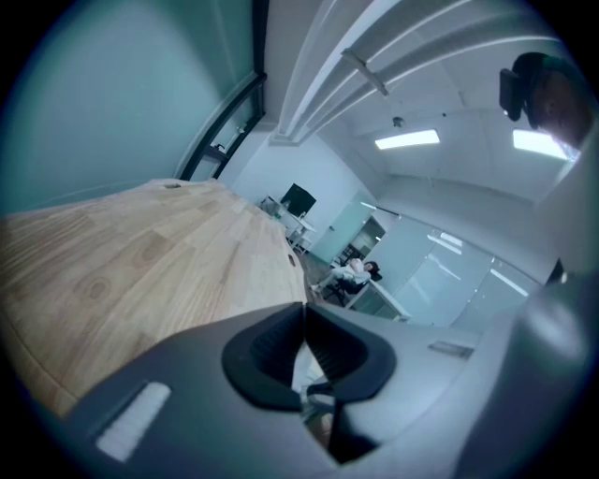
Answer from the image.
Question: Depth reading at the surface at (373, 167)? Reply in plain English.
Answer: The surface at (373, 167) is at a depth of 3.75 m.

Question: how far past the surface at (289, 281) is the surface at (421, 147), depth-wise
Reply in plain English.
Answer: Behind the surface at (289, 281), at a greater camera distance, sits the surface at (421, 147), by 1.60 m.

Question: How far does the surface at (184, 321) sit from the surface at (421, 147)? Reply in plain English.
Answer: Between the surface at (421, 147) and the surface at (184, 321), the distance is 3.91 m.

